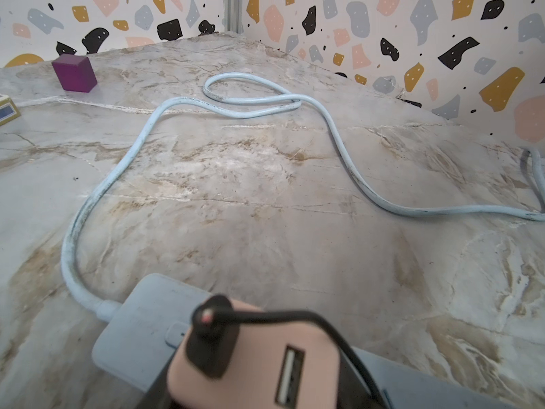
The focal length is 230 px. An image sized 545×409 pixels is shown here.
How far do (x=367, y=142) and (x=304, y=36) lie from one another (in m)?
0.343

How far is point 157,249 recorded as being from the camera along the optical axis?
0.154 m

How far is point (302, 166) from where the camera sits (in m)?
0.245

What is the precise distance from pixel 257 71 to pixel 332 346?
424mm

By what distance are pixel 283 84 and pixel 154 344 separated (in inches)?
14.97

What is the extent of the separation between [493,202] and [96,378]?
1.191ft

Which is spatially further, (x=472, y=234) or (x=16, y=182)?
(x=472, y=234)

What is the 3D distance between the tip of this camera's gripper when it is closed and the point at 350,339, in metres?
0.074

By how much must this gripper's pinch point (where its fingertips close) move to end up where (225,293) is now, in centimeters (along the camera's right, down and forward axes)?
(-2.4, 0.0, 5.0)

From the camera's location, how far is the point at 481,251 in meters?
0.209

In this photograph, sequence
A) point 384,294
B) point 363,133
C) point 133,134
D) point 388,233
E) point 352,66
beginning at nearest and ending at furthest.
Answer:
point 384,294
point 388,233
point 133,134
point 363,133
point 352,66

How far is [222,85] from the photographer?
34.3 centimetres

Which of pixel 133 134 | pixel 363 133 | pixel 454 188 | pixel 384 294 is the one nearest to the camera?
pixel 384 294

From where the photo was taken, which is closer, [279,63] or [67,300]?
[67,300]

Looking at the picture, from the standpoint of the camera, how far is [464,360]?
14.5 cm

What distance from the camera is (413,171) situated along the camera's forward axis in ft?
0.892

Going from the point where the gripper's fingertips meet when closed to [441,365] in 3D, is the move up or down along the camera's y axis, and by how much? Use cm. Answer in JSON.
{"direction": "down", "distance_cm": 3.6}

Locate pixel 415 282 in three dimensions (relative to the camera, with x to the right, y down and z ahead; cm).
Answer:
(10.5, 5.4, 17.6)

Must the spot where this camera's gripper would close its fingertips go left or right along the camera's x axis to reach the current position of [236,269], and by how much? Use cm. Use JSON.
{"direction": "left", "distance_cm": 1.9}

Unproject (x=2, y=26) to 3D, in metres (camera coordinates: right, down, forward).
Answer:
(-0.363, -0.225, 0.292)

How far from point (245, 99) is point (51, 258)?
0.871 feet

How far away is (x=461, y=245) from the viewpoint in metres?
0.209

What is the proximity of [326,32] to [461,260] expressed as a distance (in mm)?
469

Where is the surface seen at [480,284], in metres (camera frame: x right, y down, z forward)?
(0.158, 0.058, 0.185)

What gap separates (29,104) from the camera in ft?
0.775

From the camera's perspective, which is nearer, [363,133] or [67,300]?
[67,300]

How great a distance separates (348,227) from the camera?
0.654 feet
